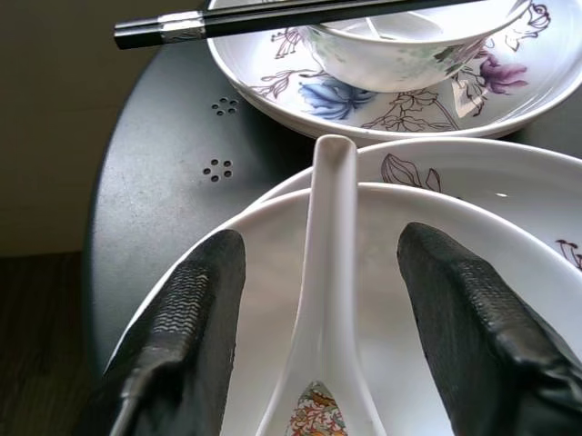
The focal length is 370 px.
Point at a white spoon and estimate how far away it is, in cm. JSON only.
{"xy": [324, 356], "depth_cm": 11.3}
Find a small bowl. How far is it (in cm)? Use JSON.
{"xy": [427, 44], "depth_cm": 16.1}
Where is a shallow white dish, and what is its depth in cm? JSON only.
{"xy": [267, 267], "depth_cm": 13.2}
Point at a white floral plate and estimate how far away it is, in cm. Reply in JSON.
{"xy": [526, 70], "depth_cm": 20.7}
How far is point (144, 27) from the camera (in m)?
0.158
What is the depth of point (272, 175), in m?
0.193
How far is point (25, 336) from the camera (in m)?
0.850
